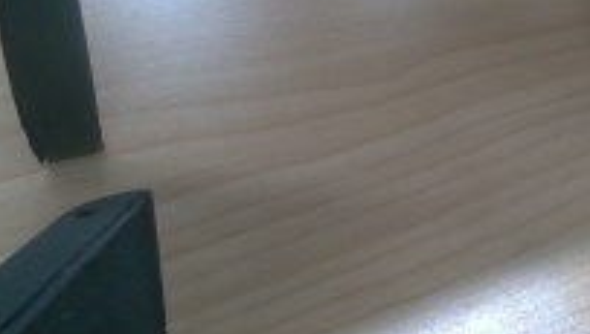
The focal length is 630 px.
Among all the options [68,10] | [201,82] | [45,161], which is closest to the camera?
[68,10]

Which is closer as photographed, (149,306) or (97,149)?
(149,306)

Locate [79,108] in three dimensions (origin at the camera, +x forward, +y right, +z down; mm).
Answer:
(139, -45, -12)

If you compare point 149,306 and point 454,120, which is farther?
point 454,120

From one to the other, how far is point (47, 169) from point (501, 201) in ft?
0.352

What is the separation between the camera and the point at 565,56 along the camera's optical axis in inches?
7.94

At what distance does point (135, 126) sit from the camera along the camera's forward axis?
16.0 centimetres

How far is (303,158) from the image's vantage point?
0.519 ft

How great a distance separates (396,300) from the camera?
5.21 inches

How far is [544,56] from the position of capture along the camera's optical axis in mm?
200

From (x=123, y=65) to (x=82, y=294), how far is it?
0.386 ft

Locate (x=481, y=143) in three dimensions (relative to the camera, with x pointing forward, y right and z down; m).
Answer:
(0.168, 0.051, -0.006)

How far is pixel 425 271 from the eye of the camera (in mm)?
138

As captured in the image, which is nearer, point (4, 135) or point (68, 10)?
point (68, 10)

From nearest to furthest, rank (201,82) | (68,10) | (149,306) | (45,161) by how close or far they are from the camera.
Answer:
(149,306)
(68,10)
(45,161)
(201,82)

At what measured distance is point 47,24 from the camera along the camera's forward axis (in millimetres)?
121

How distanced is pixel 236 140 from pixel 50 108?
4.3 centimetres

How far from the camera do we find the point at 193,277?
0.132m

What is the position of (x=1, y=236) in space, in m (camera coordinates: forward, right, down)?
(0.135, -0.059, 0.014)

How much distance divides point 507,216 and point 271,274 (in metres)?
0.061

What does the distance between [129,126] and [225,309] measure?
0.056m

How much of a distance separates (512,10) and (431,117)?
7.3 cm

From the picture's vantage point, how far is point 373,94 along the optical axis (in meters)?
0.177
